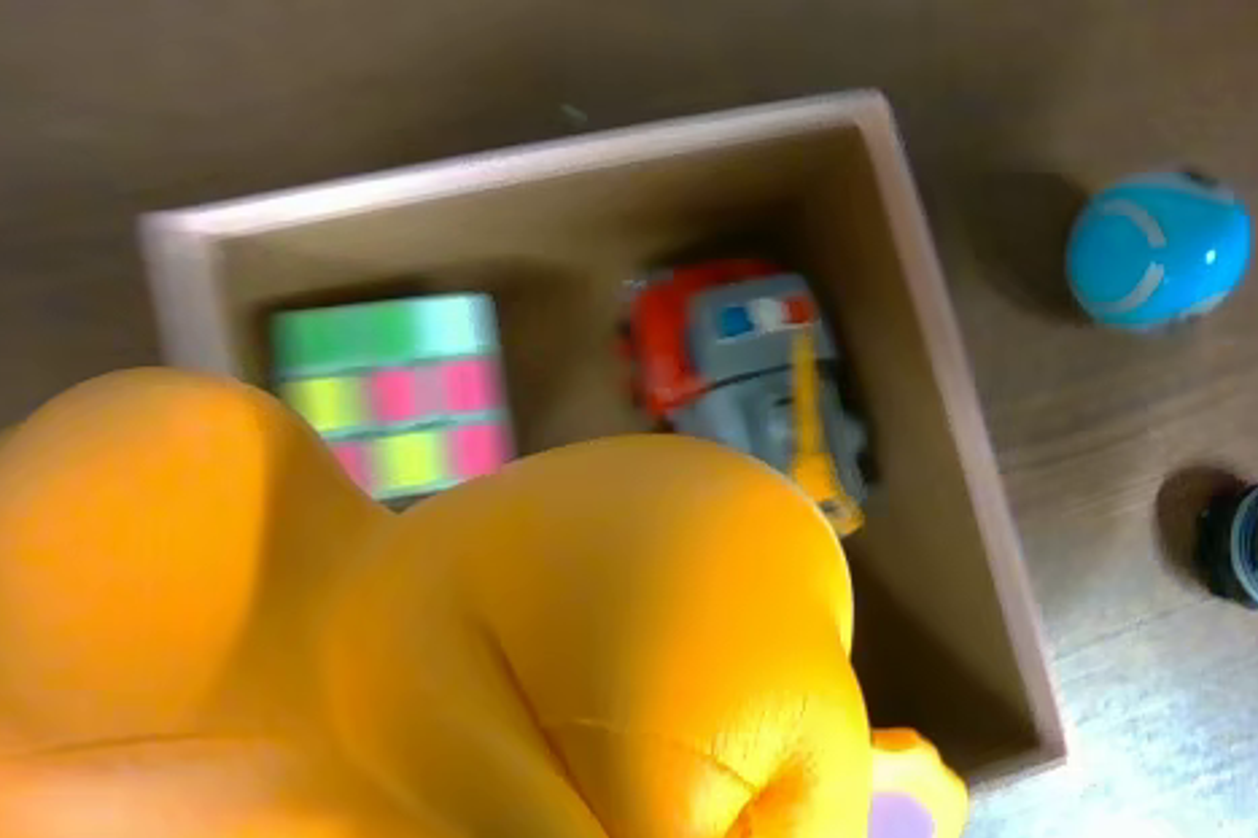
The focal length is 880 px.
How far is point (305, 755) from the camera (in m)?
0.09
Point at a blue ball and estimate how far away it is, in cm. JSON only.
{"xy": [1159, 243], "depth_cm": 30.6}
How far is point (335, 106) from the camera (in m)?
0.31
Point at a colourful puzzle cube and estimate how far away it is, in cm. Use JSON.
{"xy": [389, 375], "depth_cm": 24.6}
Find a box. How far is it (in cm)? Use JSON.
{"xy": [537, 224], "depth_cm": 25.7}
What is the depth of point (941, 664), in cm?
27.2
